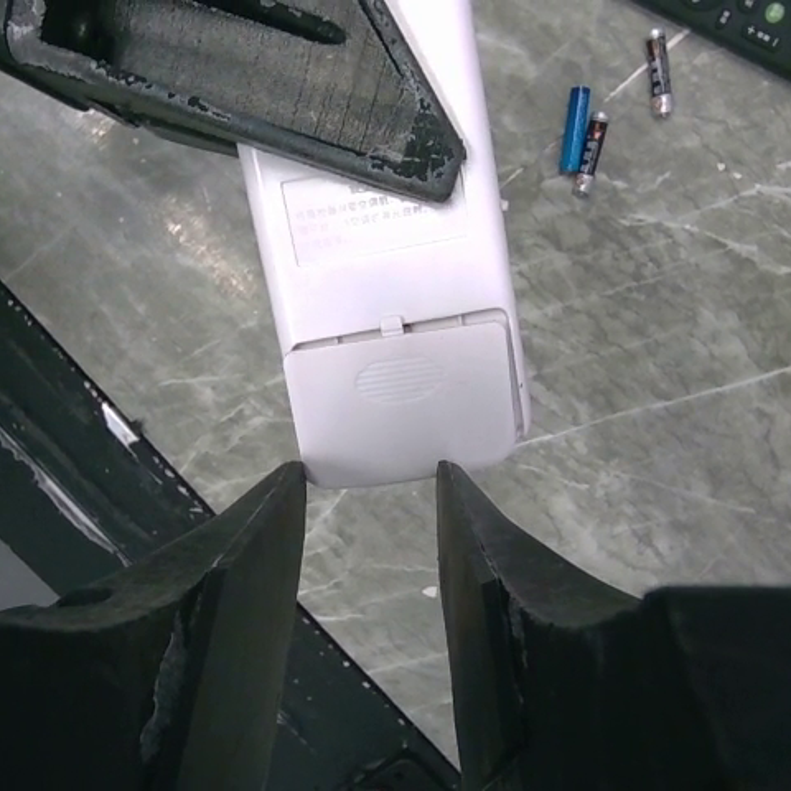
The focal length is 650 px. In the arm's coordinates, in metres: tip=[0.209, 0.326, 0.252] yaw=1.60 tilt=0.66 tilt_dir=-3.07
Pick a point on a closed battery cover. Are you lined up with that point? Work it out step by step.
Closed battery cover: at (411, 384)
Going straight down, the gripper lands at: (367, 471)
Gap right in the image ~ 0.010 m
Gap up in the image ~ 0.021 m
Image right, in the arm's axes = (cos(yaw), sin(yaw)) = (cos(1.60), sin(1.60)) = (-0.029, 1.000)
Image up, in the arm's axes = (-sin(yaw), cos(yaw)) = (-1.000, -0.029)
Move = gap right * image right + gap up * image up = 0.010 * (-0.029, 1.000) + 0.021 * (-1.000, -0.029) = (-0.021, 0.009) m
Target = tip + move = (0.209, 0.326) + (-0.021, 0.009) = (0.188, 0.335) m
Length of the move = sqrt((-0.021)**2 + 0.009**2) = 0.023 m
Lined up (within 0.02 m)? 0.023 >= 0.02, so no
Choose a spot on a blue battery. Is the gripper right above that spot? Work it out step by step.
Blue battery: at (577, 131)
Going straight down, the gripper lands at: (367, 471)
Gap right in the image ~ 0.094 m
Gap up in the image ~ 0.113 m
Image right, in the arm's axes = (cos(yaw), sin(yaw)) = (cos(1.60), sin(1.60)) = (-0.029, 1.000)
Image up, in the arm's axes = (-sin(yaw), cos(yaw)) = (-1.000, -0.029)
Move = gap right * image right + gap up * image up = 0.094 * (-0.029, 1.000) + 0.113 * (-1.000, -0.029) = (-0.116, 0.091) m
Target = tip + move = (0.209, 0.326) + (-0.116, 0.091) = (0.093, 0.417) m
Length of the move = sqrt((-0.116)**2 + 0.091**2) = 0.147 m
Lined up (within 0.02 m)? 0.147 >= 0.02, so no
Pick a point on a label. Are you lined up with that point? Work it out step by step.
Label: at (365, 216)
Going straight down, the gripper lands at: (367, 471)
Gap right in the image ~ 0.000 m
Gap up in the image ~ 0.057 m
Image right, in the arm's axes = (cos(yaw), sin(yaw)) = (cos(1.60), sin(1.60)) = (-0.029, 1.000)
Image up, in the arm's axes = (-sin(yaw), cos(yaw)) = (-1.000, -0.029)
Move = gap right * image right + gap up * image up = 0.000 * (-0.029, 1.000) + 0.057 * (-1.000, -0.029) = (-0.057, -0.002) m
Target = tip + move = (0.209, 0.326) + (-0.057, -0.002) = (0.152, 0.324) m
Length of the move = sqrt((-0.057)**2 + (-0.002)**2) = 0.057 m
Lined up (within 0.02 m)? 0.057 >= 0.02, so no
